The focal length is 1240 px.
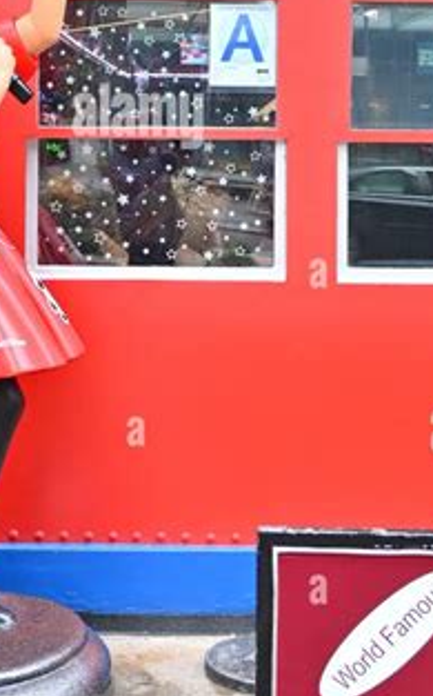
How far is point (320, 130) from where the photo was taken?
470 centimetres

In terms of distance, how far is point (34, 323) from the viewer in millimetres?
3825

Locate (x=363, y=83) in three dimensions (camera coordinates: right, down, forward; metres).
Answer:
(0.57, -1.02, 4.73)

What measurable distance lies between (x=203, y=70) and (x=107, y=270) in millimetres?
856

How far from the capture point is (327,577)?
3124 mm

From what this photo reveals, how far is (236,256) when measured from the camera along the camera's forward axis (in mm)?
4829

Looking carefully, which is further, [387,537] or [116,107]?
[116,107]

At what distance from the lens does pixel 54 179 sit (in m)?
4.76

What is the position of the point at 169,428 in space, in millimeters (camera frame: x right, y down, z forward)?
(-181, 299, 4814)

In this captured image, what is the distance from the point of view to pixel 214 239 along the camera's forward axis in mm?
4806

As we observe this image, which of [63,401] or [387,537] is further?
[63,401]

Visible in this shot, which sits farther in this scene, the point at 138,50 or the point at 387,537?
the point at 138,50

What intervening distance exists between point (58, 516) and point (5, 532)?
212mm

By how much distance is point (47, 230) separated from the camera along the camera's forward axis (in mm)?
4787

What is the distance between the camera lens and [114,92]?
15.3 ft

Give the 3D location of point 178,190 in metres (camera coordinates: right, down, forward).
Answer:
(-0.15, -0.61, 4.77)

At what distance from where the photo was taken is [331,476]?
4.89 metres

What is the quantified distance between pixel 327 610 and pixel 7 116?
7.77 ft

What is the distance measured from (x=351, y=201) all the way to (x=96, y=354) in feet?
3.79

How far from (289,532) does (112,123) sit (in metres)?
2.13

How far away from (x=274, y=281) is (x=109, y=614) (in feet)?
4.67
